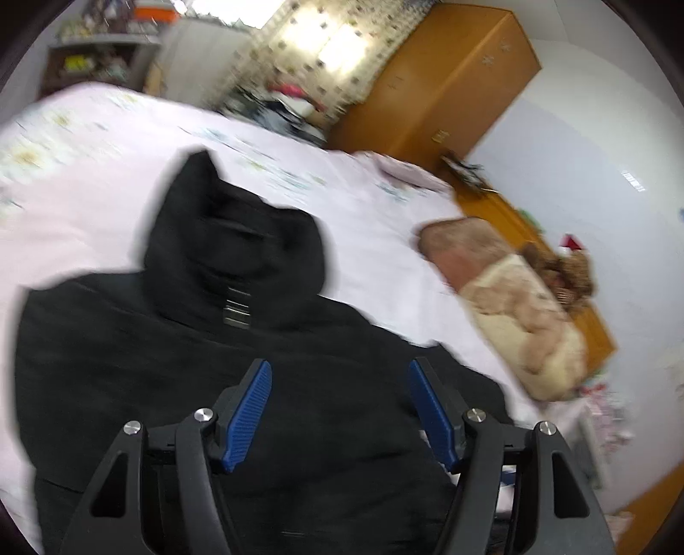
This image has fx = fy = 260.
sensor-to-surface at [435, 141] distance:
119cm
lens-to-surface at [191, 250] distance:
25cm
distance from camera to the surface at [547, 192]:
97cm
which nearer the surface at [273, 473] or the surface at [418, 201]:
the surface at [273, 473]
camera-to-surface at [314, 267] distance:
33cm
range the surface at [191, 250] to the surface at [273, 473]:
23cm
